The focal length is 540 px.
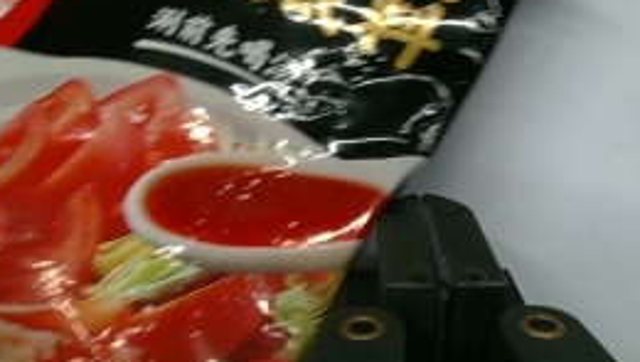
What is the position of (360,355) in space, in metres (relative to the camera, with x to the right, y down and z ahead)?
(0.005, 0.020, 0.060)

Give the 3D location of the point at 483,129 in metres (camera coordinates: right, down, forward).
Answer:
(0.042, -0.013, 0.134)

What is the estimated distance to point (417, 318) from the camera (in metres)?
0.07

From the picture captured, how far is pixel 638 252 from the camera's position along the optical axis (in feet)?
0.37

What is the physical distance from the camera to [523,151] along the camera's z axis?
0.13m

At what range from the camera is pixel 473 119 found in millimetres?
136

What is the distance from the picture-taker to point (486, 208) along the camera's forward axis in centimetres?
12.4

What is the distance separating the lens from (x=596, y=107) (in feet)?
0.44

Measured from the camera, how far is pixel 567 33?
147 mm

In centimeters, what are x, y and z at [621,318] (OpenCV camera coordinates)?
(6.5, 3.0, 10.7)

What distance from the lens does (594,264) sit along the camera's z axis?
0.371 feet

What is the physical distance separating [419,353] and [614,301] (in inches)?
2.53

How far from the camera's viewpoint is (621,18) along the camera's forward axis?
14.8cm
